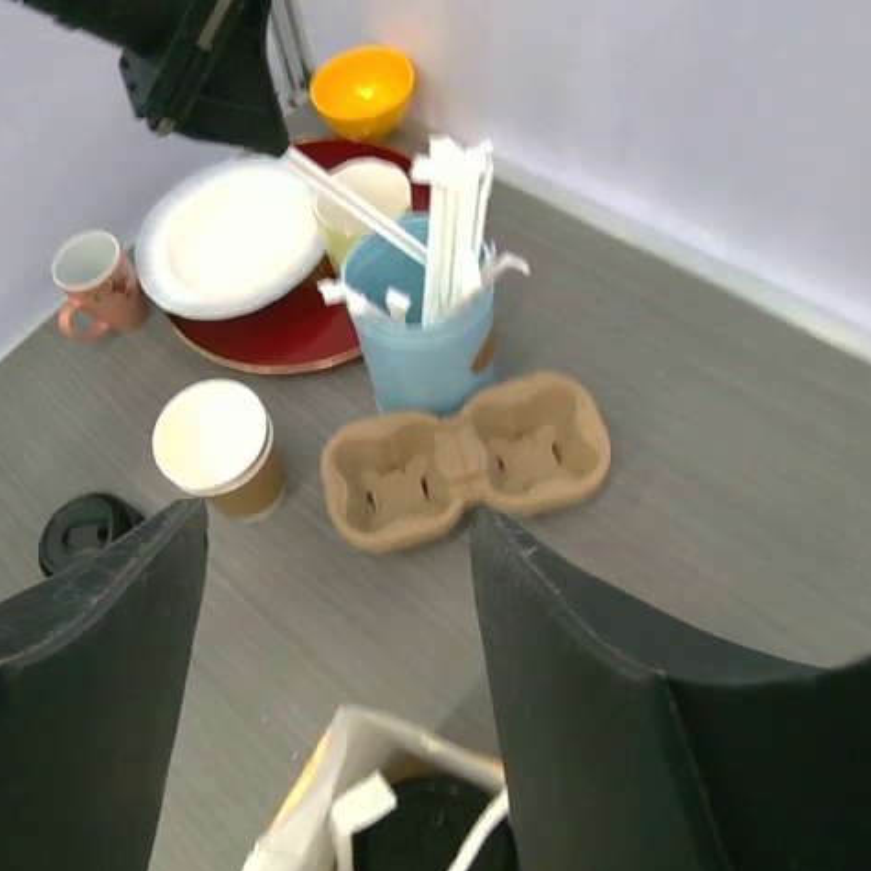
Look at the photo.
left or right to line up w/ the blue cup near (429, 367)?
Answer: Right.
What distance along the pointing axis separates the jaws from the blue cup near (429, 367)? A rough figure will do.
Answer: Approximately 29 cm.
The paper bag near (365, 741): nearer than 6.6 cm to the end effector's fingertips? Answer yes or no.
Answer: No.
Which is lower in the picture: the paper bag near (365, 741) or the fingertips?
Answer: The paper bag near (365, 741).
